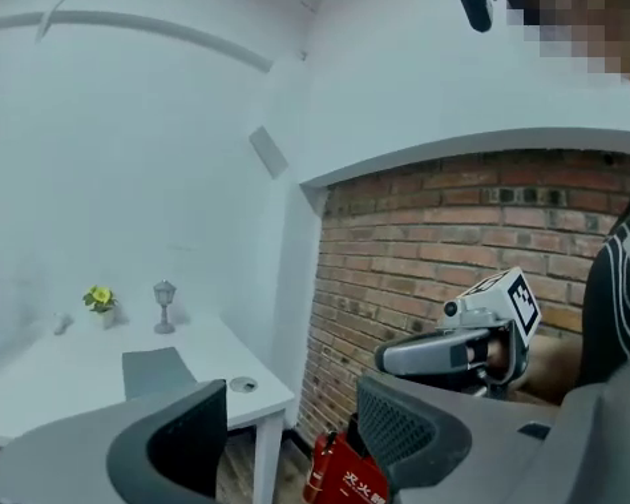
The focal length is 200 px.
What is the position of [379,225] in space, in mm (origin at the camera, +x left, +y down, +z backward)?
(-238, -101, -743)

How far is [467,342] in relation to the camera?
0.145 meters

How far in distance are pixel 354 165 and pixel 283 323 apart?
71.5 cm

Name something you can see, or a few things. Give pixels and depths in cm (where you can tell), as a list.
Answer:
- notebook (158, 371): 32.9 cm
- red fire-extinguisher box (350, 494)

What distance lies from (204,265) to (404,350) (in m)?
0.831

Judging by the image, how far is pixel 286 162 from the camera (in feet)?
2.879

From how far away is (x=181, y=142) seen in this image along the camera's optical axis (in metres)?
0.699

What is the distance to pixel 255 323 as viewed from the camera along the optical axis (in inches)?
36.03

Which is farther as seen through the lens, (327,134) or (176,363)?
(327,134)

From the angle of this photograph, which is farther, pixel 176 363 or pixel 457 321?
pixel 176 363

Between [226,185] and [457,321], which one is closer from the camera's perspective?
[457,321]

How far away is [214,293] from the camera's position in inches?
31.55

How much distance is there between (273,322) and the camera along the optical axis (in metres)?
0.831

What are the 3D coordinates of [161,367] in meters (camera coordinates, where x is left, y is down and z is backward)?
(0.365, 0.269, -0.347)

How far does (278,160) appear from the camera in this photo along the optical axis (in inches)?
35.06

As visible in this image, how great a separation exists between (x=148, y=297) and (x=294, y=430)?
41.62 inches

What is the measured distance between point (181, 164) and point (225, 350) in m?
0.752

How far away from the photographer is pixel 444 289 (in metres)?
0.537
